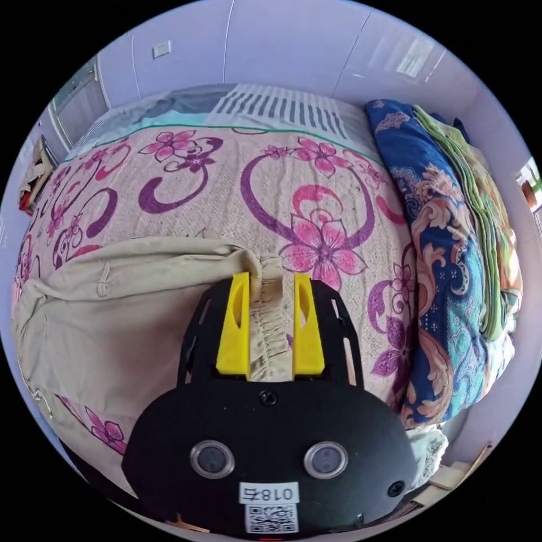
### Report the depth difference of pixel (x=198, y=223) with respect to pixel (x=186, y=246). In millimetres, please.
roughly 37 mm

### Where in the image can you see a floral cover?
(x=316, y=186)

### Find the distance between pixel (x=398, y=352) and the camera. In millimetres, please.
roughly 177 mm

